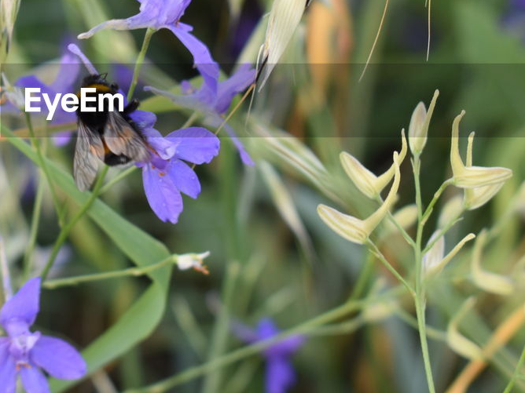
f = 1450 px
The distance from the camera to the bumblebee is 22.4 centimetres.
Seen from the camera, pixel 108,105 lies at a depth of 22.5 centimetres.
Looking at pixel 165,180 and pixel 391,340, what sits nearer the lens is pixel 165,180.
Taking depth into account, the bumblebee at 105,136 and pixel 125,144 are 0.4 centimetres apart.
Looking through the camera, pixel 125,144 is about 22.2 centimetres away.
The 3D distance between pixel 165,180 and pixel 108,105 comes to 1.5 centimetres.
